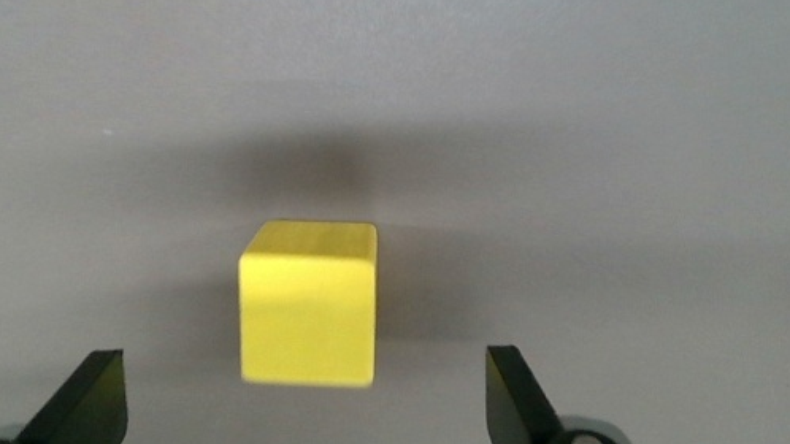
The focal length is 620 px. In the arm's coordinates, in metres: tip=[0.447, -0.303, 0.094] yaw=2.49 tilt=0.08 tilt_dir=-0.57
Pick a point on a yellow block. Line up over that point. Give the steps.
Yellow block: pixel (308, 271)
Going straight down, the gripper lands at: (328, 281)
Offset right in the image ≈ -0.007 m
Offset up in the image ≈ 0.002 m
Image right, in the arm's axes = (cos(yaw), sin(yaw)) = (cos(2.49), sin(2.49)) = (-0.795, 0.606)
Image up, in the arm's axes = (-sin(yaw), cos(yaw)) = (-0.606, -0.795)
Move = offset right × image right + offset up × image up = -0.007 × (-0.795, 0.606) + 0.002 × (-0.606, -0.795) = (0.004, -0.006) m
New position = tip + move = (0.447, -0.303) + (0.004, -0.006) = (0.451, -0.309) m
Distance to move = √(0.004² + (-0.006)²) = 0.007 m
Already lined up (within 0.02 m)? 0.007 < 0.02, so yes
